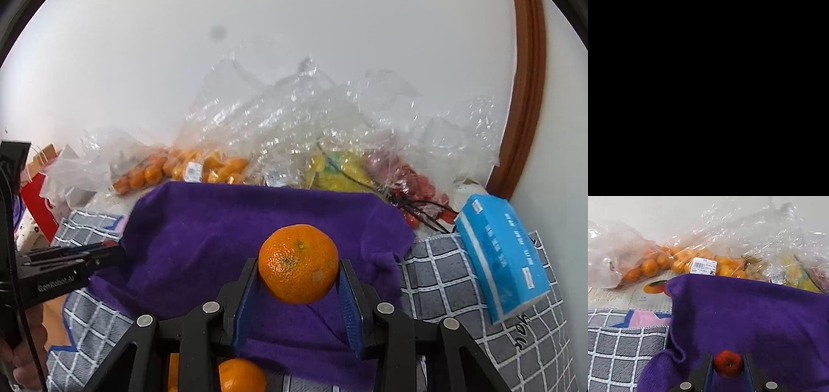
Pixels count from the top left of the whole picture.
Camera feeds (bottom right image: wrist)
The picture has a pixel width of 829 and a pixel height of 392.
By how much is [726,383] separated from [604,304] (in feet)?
0.878

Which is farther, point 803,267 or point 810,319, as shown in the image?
point 803,267

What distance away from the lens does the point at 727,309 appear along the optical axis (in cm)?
24.8

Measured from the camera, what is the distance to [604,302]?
0.248 meters

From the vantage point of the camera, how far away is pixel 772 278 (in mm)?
287

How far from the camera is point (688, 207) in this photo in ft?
1.001

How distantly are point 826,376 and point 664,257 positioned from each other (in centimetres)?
40.6

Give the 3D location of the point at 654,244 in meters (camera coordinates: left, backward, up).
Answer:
(0.134, -0.331, 0.125)

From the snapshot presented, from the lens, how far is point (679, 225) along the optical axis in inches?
13.08

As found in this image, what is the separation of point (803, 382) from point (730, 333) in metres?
0.137

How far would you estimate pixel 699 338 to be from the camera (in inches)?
7.96

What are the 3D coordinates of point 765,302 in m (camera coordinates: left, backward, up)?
(-0.107, -0.265, -0.014)

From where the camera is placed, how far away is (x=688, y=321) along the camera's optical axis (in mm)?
217

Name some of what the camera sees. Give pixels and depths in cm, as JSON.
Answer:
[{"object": "purple towel", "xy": [754, 321], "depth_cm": 23.1}, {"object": "small red apple-like fruit", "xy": [728, 364], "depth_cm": 10.4}]

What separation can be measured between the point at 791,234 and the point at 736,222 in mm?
127

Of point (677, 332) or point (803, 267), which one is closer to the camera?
point (677, 332)

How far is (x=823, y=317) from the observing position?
249 millimetres

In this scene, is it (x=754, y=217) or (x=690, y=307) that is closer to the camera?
(x=690, y=307)
